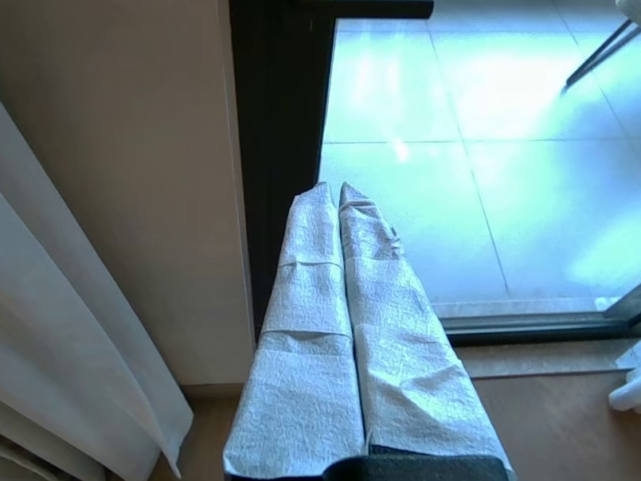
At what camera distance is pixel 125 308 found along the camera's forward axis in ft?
2.223

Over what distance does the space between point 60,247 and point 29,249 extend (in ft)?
0.161

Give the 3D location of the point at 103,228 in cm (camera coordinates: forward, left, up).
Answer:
(61.7, 26.5, 1.4)

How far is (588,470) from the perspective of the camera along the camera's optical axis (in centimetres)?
132.0

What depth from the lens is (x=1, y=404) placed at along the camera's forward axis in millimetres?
714

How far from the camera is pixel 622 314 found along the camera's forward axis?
4.665 feet

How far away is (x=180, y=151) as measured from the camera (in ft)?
1.716

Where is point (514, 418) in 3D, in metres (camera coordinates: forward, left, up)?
(1.359, -0.499, -0.460)

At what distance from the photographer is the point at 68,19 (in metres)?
0.389

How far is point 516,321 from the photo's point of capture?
1.410 meters

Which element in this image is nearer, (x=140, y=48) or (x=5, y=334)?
(x=140, y=48)

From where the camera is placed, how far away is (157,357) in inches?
33.14

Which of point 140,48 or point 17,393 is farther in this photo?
point 17,393

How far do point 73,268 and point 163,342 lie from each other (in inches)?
16.01

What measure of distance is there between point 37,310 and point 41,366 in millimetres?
157

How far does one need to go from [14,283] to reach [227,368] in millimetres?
670

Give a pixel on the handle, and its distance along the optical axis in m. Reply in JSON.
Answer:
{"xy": [370, 4], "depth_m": 0.467}

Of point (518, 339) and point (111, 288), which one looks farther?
point (518, 339)
